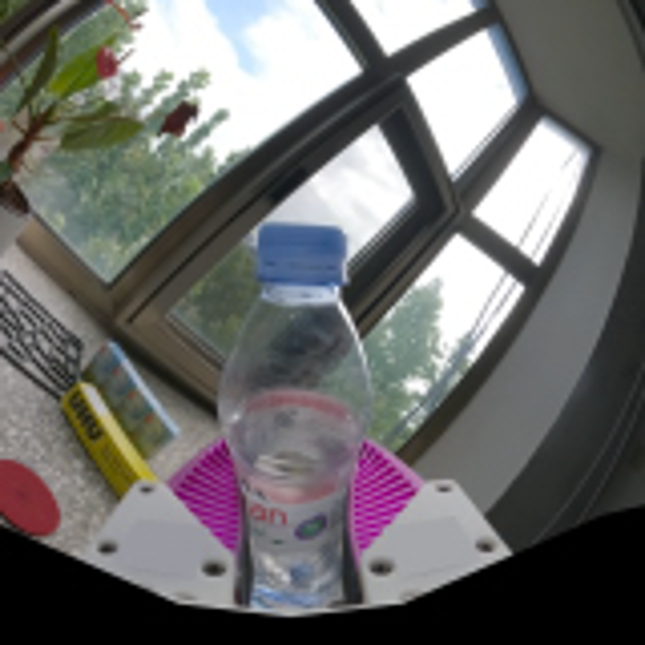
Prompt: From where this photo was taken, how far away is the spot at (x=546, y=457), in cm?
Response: 83 cm.

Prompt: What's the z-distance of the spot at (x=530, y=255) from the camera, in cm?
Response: About 125 cm.

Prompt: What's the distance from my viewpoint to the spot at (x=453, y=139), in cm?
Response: The camera is 125 cm from the spot at (x=453, y=139).

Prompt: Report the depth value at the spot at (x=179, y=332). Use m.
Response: Maybe 0.89 m.

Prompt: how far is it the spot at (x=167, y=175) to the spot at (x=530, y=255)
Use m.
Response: Straight line: 1.35 m.

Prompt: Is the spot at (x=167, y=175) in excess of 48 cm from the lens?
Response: Yes.

